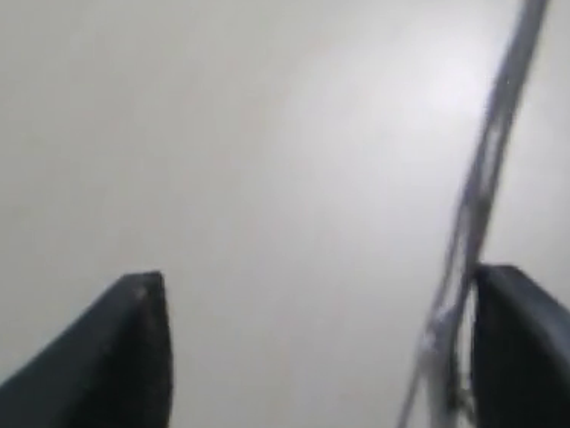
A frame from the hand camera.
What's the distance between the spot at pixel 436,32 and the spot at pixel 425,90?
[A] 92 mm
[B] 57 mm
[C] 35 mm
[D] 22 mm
A

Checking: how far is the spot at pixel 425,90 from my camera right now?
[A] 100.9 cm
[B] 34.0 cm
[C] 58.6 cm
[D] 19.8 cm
C

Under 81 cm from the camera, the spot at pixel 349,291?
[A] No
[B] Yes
B

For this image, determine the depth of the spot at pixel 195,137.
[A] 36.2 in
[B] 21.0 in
B

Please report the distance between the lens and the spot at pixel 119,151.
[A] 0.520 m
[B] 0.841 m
A

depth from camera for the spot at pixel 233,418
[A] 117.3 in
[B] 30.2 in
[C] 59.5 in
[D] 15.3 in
D

